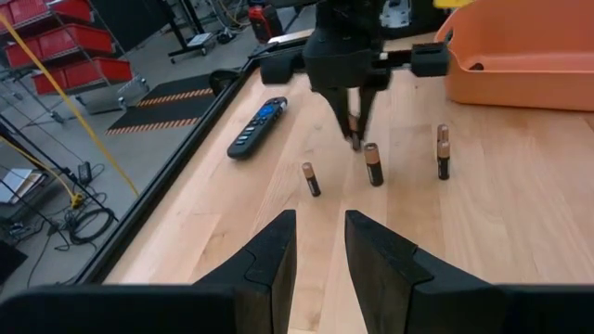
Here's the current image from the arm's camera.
Operator: Is pulling the dark battery seen at [444, 144] to the right in the photo a way to move it away from the remote seen at [254, 133]?
Options: no | yes
Robot: yes
Operator: Dragging both straight at the camera, does the dark battery seen at [444, 144] reach it after the remote seen at [254, 133]?
Options: yes | no
Robot: no
Operator: To move the view from the black-and-copper battery seen at [372, 152] over to the remote seen at [254, 133], should the camera pan left or right?
Options: left | right
Robot: left
